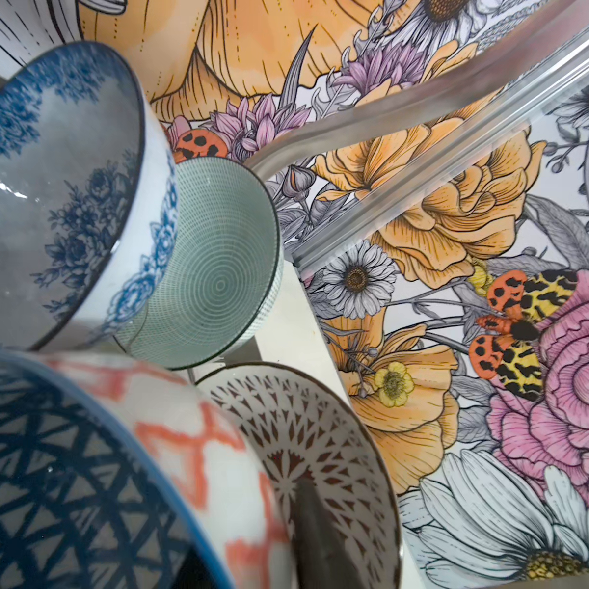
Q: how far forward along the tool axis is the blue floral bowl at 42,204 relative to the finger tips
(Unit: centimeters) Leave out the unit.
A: 10.9
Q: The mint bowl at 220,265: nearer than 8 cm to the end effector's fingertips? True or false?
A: False.
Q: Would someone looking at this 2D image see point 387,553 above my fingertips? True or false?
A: False.
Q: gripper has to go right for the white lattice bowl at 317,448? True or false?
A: True.
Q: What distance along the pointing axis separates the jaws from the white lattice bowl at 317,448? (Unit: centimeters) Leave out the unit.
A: 5.1
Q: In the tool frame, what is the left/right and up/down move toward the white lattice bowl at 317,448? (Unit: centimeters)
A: right: 2.7, then down: 3.7
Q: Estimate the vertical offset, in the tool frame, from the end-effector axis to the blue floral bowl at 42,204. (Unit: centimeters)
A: up: 5.9
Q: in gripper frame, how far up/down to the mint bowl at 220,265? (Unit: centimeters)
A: up: 2.8
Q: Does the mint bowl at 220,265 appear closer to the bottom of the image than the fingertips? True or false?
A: False.
